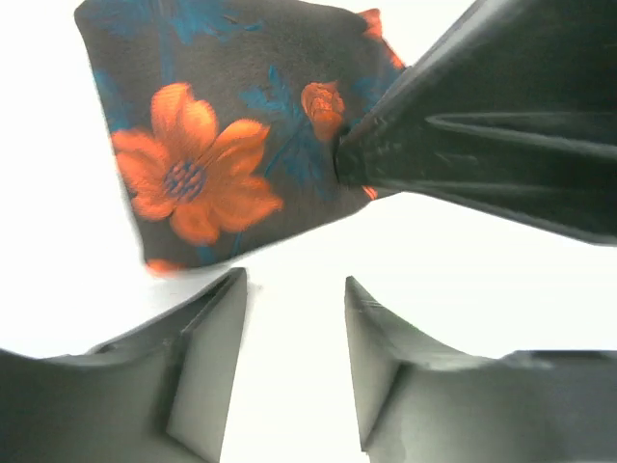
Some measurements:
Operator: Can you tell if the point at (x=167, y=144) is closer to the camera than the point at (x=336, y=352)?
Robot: yes
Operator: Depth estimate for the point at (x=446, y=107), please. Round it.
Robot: 9 centimetres
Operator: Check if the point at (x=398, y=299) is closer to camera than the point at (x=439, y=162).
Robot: no
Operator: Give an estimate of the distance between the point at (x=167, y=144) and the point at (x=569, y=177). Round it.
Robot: 10 centimetres
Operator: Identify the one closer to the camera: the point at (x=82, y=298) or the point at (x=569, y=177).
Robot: the point at (x=569, y=177)
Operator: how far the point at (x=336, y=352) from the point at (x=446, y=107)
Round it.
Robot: 14 centimetres
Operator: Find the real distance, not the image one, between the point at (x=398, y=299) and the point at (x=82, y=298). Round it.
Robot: 15 centimetres
